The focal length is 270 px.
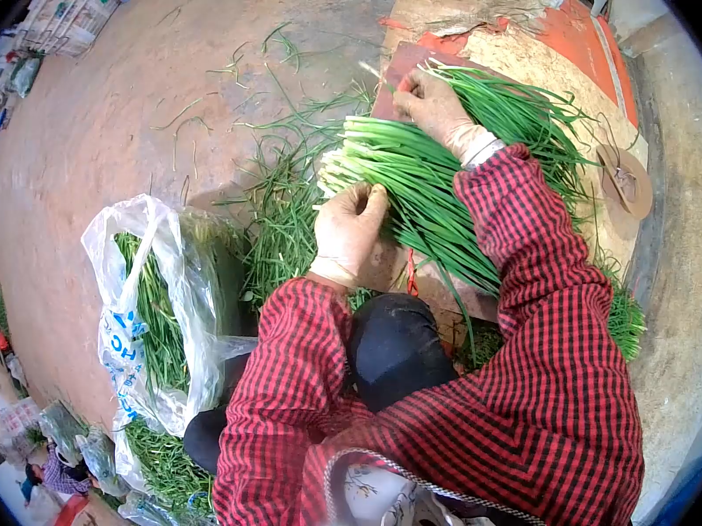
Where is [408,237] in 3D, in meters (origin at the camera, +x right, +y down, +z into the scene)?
(0.082, -0.037, 0.379)

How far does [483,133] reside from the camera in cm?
24.7

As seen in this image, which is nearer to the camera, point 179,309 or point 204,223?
point 179,309

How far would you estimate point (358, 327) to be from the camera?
31.9cm

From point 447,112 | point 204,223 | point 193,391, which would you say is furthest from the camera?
point 204,223

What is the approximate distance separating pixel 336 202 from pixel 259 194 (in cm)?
51.2

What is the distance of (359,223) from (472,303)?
24.3cm

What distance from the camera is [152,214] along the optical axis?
1.146 feet

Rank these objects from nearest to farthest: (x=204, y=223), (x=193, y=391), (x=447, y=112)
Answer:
(x=447, y=112) < (x=193, y=391) < (x=204, y=223)

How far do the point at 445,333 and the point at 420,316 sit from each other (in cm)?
45.4

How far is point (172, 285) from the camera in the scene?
0.438 meters

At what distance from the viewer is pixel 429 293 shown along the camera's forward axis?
40.6cm

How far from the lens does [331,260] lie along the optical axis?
11.63 inches

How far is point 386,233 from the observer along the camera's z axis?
0.402 meters

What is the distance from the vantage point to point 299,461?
20.9 centimetres

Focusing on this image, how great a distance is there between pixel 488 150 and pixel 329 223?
19.7 cm

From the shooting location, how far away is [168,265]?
433mm

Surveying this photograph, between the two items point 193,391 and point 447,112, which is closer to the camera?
point 447,112

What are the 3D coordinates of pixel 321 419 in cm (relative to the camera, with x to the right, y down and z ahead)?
(-3.3, 18.2, 27.2)

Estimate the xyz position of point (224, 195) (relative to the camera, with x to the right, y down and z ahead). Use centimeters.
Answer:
(-38.2, -20.5, 73.5)

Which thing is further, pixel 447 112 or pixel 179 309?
pixel 179 309

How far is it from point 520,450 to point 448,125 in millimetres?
316

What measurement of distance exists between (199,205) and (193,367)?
52.5 centimetres
